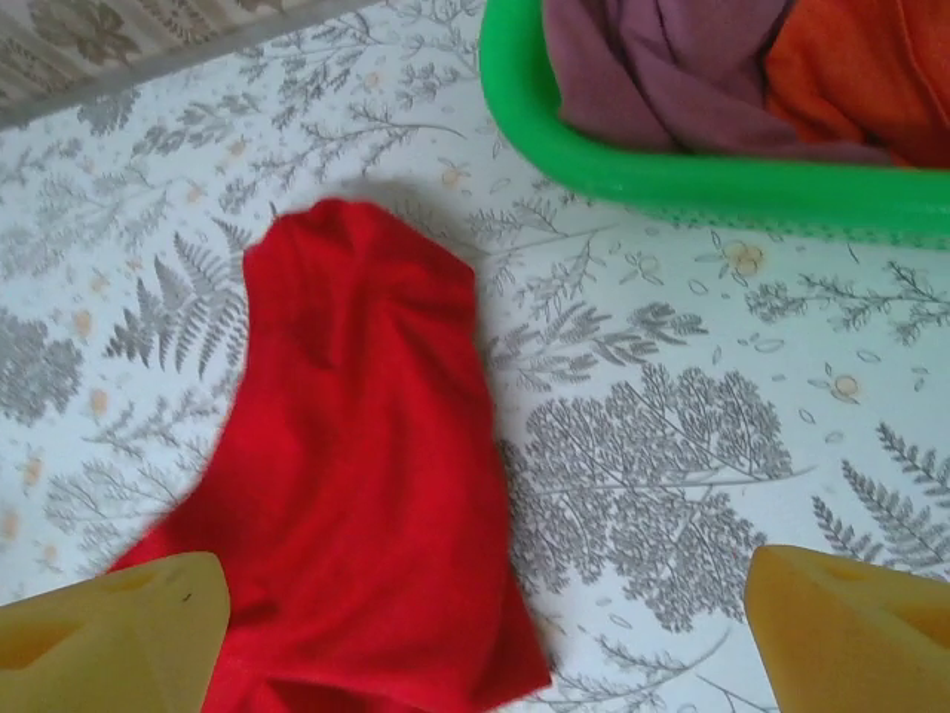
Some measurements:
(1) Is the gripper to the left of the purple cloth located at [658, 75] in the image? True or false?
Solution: true
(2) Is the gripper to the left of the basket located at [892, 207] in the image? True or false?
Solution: true
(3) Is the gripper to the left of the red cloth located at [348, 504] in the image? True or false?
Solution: false
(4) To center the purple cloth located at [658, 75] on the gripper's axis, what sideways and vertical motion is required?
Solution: 0.062 m to the right / 0.076 m up
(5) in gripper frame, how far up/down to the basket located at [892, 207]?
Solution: 0.044 m up
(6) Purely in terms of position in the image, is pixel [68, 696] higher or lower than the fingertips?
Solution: lower
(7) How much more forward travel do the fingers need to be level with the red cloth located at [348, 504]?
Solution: ~0.114 m
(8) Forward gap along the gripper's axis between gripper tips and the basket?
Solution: ~0.080 m
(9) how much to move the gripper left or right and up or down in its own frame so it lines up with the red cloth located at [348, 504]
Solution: 0.052 m to the left / 0.079 m down
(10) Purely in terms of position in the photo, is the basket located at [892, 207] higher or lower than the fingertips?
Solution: higher
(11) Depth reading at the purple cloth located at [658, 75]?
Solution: ~0.198 m
